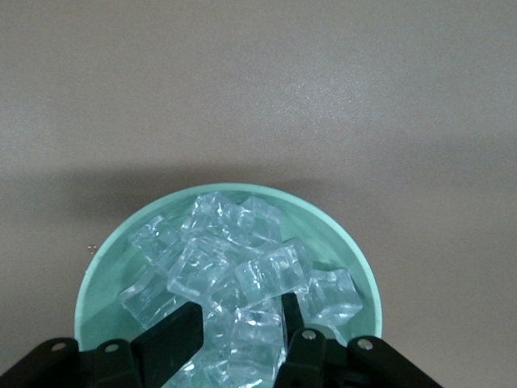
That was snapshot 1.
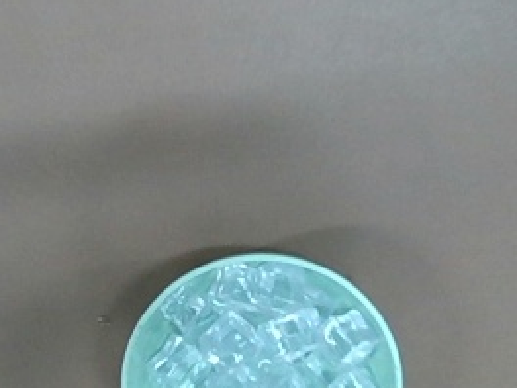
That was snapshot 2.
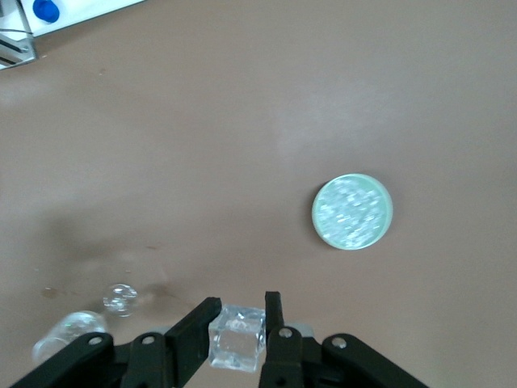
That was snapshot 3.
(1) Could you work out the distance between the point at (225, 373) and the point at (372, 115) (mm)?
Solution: That's roughly 598mm.
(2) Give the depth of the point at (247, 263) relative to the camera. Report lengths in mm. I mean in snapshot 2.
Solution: Roughly 356mm.
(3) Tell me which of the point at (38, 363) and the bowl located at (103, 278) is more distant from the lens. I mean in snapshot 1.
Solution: Farther: the bowl located at (103, 278)
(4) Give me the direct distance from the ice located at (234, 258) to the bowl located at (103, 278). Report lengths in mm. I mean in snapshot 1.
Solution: About 60mm, straight-line.
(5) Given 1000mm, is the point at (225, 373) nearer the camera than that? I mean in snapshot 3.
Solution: yes
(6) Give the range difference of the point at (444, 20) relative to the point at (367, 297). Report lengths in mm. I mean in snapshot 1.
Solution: About 31mm.
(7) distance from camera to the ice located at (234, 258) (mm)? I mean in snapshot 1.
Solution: Around 157mm.
